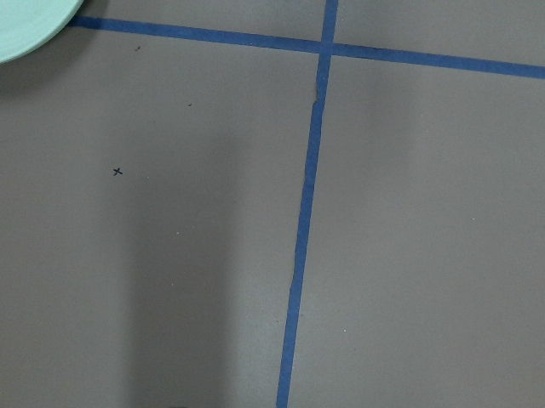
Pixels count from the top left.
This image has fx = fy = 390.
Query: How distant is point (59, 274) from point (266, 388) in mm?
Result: 210
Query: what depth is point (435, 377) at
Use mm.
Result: 348
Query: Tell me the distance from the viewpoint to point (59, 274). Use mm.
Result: 349
